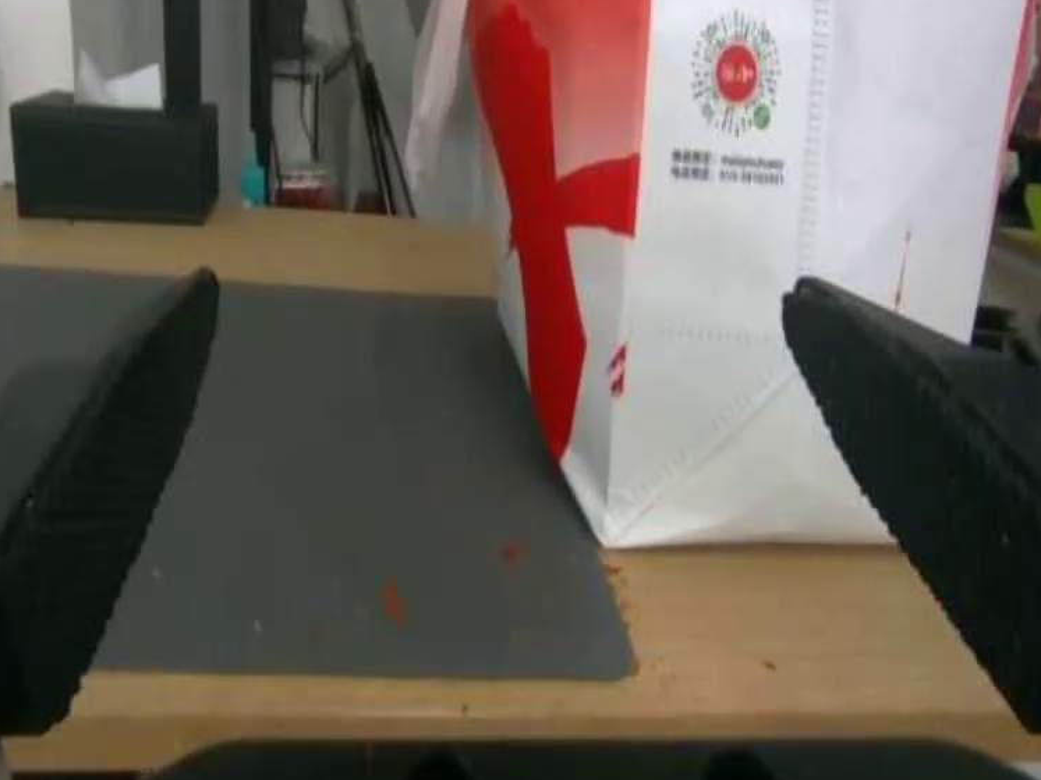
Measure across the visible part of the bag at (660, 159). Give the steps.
Actual span ~ 30.4 cm
Edge pixels: (410, 129), (994, 200)
Span in the image = sqrt((994 - 410)**2 + (200 - 129)**2) = 588 px
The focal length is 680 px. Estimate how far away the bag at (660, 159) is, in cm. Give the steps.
Distance = focal length * actual span / span in the image = 680 * 30.4 / 588 = 35.2 cm
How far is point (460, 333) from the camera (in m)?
0.59
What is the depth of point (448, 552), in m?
0.35
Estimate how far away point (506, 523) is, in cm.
37.2
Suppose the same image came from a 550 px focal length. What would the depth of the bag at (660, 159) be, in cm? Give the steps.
Distance = focal length * actual span / span in the image = 550 * 30.4 / 588 = 28.4 cm
